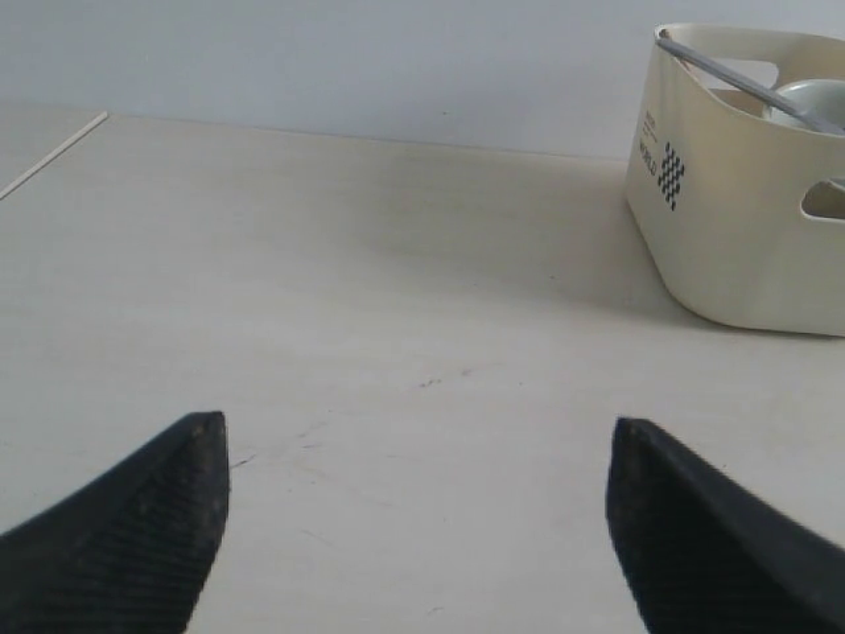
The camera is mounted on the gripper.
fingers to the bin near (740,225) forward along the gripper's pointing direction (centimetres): 27.9
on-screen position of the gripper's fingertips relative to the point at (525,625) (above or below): above
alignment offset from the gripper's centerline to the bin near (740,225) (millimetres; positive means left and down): -189, 31
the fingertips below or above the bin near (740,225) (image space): below
